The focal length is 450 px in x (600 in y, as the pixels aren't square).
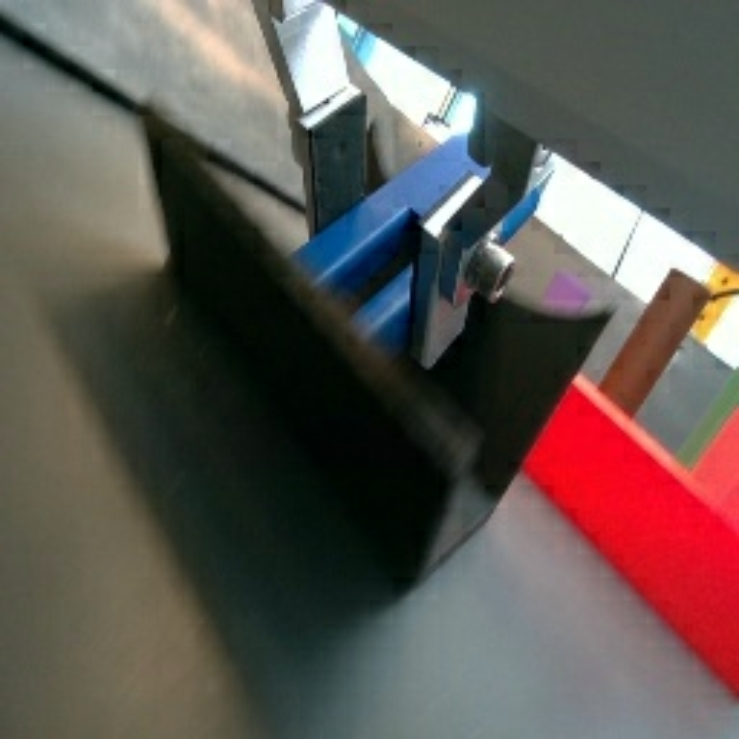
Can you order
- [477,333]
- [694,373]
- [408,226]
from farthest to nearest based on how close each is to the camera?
1. [694,373]
2. [477,333]
3. [408,226]

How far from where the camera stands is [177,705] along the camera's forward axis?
6.1 cm

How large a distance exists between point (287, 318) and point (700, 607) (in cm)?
23.6

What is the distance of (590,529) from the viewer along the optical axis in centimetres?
24.4

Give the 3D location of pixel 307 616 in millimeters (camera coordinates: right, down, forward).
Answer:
(-10, 36, 86)

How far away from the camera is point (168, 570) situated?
0.246ft

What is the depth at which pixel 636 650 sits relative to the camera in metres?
0.17

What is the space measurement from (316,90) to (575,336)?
0.11m

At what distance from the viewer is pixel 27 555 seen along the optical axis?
0.205 ft

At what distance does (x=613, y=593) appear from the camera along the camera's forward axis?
20.6 centimetres

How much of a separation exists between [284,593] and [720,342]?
209.5 centimetres

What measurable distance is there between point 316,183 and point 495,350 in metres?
0.08

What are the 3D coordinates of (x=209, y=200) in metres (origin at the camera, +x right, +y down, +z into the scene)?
(-0.038, -0.032, 0.112)

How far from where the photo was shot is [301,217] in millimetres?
419

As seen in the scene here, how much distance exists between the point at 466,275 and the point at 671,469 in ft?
0.60

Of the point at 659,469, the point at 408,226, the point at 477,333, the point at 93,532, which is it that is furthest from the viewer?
the point at 659,469

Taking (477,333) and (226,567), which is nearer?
(226,567)

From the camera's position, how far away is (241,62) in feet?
1.27

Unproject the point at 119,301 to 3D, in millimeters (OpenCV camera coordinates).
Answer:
(-67, -14, 124)

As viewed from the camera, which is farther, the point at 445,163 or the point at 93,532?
the point at 445,163

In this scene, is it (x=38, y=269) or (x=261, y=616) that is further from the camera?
(x=38, y=269)

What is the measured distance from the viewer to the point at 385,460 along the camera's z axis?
0.10m

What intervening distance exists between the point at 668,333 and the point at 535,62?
0.38m
